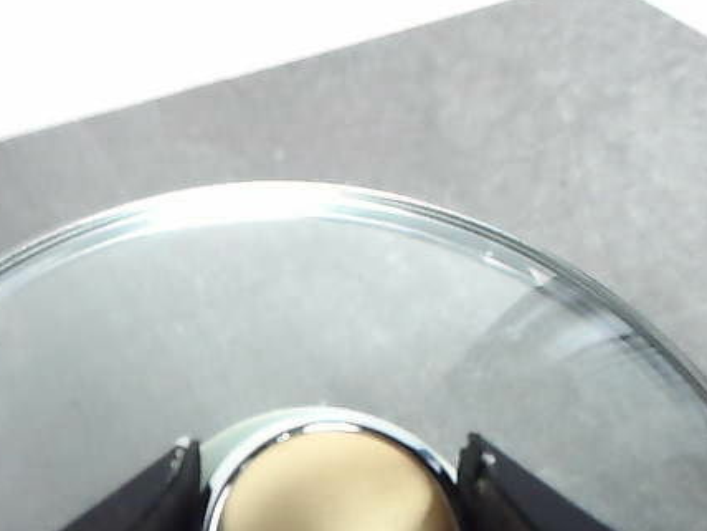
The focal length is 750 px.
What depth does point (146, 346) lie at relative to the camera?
0.454 meters

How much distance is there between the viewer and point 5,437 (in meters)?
0.401

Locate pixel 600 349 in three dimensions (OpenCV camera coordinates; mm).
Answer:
(80, 27, 245)

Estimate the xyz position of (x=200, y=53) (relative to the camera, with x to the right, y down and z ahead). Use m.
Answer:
(-0.142, -0.195, 0.705)

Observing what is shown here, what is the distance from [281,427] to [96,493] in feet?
1.025

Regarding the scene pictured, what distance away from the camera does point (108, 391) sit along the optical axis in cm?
43.0

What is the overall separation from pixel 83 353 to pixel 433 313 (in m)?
0.221

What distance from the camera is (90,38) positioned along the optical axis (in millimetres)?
633

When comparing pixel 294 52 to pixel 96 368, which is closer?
pixel 96 368

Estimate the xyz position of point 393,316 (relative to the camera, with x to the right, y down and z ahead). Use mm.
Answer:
(27, 34, 492)

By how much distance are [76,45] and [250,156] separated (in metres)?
0.167

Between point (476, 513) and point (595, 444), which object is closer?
point (476, 513)

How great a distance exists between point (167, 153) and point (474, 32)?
0.385 metres

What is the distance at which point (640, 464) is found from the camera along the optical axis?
409mm

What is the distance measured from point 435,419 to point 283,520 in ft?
1.135

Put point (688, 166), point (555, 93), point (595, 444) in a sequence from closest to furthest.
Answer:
point (595, 444) → point (688, 166) → point (555, 93)

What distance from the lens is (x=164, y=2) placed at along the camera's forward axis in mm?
652

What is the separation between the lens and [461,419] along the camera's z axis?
44.3 centimetres

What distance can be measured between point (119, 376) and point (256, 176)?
0.809 feet

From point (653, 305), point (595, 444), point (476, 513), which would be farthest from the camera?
point (653, 305)

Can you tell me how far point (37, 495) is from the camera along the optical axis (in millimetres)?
384

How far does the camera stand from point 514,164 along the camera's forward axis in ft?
2.225
